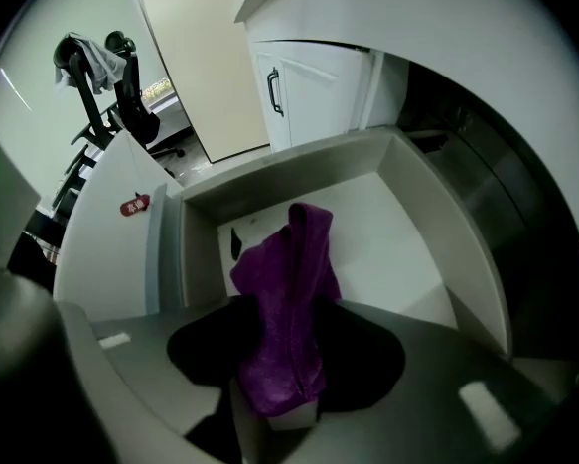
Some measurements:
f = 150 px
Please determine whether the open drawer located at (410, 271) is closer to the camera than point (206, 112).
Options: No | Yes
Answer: Yes
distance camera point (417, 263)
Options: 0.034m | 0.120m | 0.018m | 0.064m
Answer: 0.120m
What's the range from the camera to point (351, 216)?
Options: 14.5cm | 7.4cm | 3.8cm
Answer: 14.5cm
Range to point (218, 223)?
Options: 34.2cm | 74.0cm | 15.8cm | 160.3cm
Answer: 15.8cm
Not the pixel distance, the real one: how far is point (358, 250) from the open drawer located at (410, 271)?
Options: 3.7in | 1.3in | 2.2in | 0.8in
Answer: 2.2in
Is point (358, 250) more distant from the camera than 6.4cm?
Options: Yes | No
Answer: Yes
